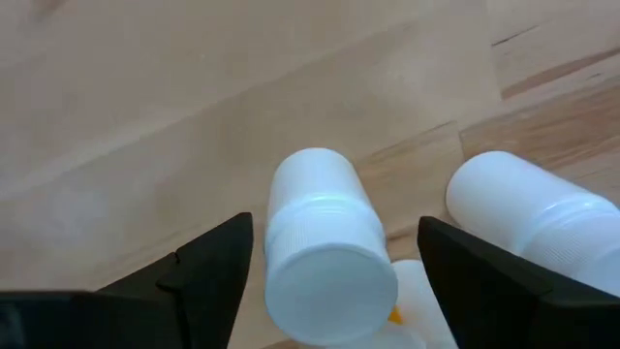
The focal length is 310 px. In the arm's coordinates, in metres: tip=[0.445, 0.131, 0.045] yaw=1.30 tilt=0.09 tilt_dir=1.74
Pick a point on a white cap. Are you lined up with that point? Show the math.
White cap: at (332, 286)
Going straight down, the gripper lands at: (341, 232)
Offset right in the picture ≈ -0.007 m
Offset up in the picture ≈ -0.001 m
Picture right, in the arm's axes = (cos(yaw), sin(yaw)) = (cos(1.30), sin(1.30)) = (0.267, 0.964)
Picture up, in the arm's axes = (-sin(yaw), cos(yaw)) = (-0.964, 0.267)
Move = offset right × picture right + offset up × picture up = -0.007 × (0.267, 0.964) + (-0.001) × (-0.964, 0.267) = (-0.001, -0.007) m
Target = tip + move = (0.445, 0.131) + (-0.001, -0.007) = (0.444, 0.124) m
Distance to move = √((-0.001)² + (-0.007)²) = 0.007 m
Lined up (within 0.02 m)? 0.007 < 0.02, so yes
